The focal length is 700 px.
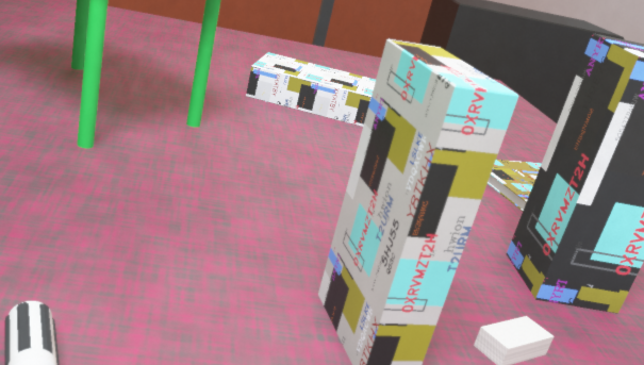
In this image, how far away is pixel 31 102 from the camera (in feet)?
2.253

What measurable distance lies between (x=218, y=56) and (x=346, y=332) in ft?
2.222

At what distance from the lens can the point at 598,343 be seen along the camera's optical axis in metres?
0.511

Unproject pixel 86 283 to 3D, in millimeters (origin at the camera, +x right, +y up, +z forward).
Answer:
(-147, -63, 427)

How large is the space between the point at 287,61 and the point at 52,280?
557 millimetres

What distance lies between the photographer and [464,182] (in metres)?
0.362

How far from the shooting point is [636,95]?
48.8 cm

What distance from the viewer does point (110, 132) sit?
662 mm

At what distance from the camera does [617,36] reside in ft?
6.905

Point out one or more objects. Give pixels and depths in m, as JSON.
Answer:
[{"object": "screwdriver", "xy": [31, 360], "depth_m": 0.321}, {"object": "box", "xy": [410, 205], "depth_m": 0.366}]

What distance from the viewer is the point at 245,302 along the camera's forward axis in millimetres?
450

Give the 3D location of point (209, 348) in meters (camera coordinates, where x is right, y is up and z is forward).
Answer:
(-0.065, -0.096, 0.398)

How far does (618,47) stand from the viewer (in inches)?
19.78

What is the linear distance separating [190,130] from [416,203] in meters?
0.407

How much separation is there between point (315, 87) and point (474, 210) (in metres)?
0.508
